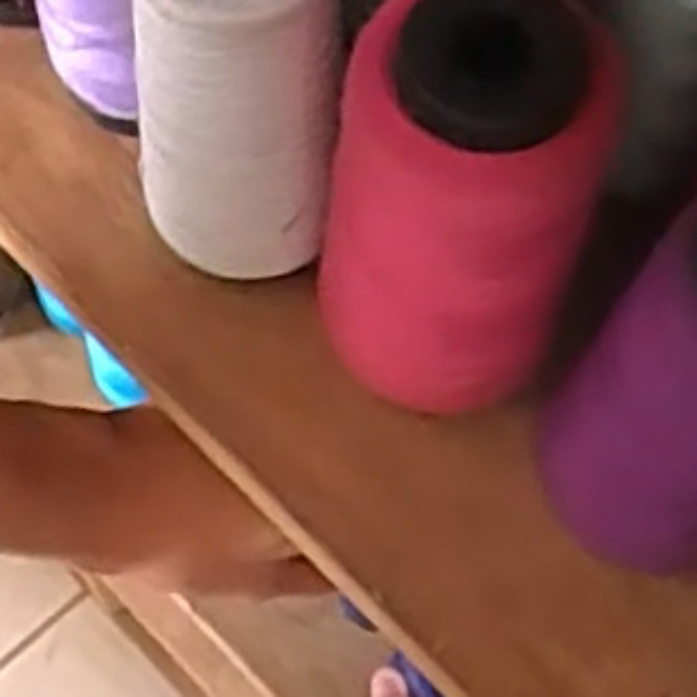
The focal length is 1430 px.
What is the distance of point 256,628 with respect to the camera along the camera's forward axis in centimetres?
63.5

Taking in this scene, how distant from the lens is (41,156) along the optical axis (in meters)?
0.35

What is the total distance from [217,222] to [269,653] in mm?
364

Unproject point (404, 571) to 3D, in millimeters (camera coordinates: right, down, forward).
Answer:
(12, 48, 312)

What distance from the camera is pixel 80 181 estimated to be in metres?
0.34

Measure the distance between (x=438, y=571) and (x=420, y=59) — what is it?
126 millimetres

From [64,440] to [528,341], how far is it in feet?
0.63

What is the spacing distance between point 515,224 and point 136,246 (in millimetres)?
126

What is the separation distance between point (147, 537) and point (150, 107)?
0.21 metres

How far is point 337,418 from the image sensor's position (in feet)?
1.06

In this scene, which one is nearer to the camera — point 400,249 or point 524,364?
point 400,249

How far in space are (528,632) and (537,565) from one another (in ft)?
0.05

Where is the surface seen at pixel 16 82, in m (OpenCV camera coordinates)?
(-0.083, -0.066, 0.352)

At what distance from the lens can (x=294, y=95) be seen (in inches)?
10.21

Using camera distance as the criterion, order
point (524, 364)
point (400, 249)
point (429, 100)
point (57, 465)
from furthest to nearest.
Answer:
point (57, 465) > point (524, 364) > point (400, 249) > point (429, 100)

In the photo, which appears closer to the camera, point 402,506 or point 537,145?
point 537,145

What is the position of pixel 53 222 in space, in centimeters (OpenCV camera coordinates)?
(-7.1, -3.0, 34.1)

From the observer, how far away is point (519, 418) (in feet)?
1.06

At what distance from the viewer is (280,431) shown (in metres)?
0.32

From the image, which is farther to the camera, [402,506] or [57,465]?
[57,465]

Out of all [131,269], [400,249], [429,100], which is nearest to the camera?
[429,100]

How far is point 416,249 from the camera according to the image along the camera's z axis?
249mm

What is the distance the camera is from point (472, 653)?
306 millimetres
